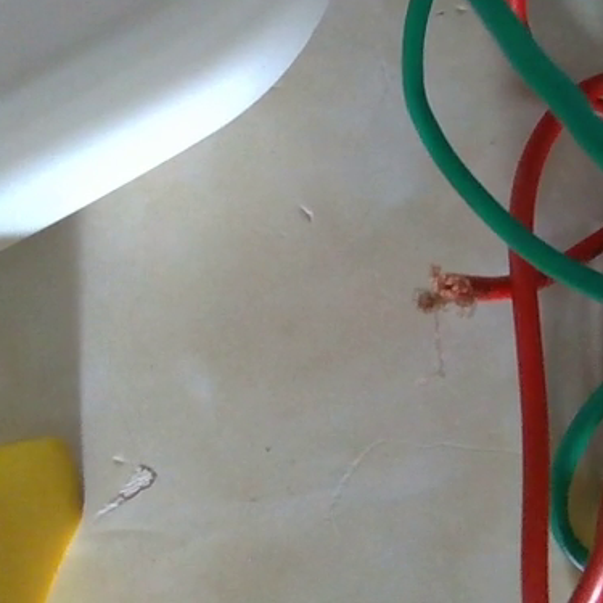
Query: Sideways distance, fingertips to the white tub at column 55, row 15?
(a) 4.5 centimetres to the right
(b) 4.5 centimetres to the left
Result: (b) 4.5 centimetres to the left
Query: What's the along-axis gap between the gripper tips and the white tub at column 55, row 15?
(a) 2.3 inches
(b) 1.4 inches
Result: (b) 1.4 inches
